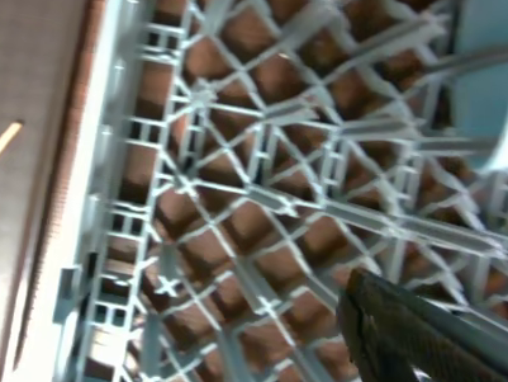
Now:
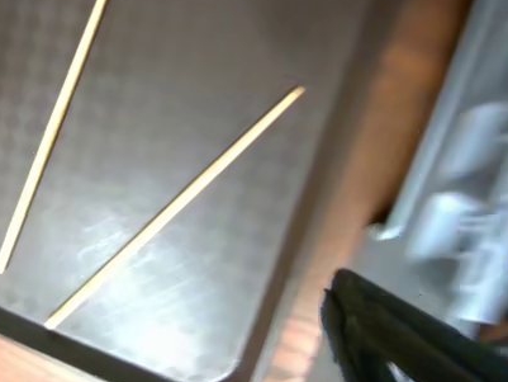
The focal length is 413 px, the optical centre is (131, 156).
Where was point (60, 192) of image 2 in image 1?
out of view
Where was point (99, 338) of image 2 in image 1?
out of view
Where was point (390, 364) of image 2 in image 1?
on the gripper
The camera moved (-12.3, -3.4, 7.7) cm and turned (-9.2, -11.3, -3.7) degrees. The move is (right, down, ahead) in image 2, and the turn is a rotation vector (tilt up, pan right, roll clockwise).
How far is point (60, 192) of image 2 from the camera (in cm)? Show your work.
Match in image 1: out of view, so can't triangulate
Depth by eye: about 28.7 cm
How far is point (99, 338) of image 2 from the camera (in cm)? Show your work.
Match in image 1: out of view, so can't triangulate
Depth by eye: about 29.8 cm
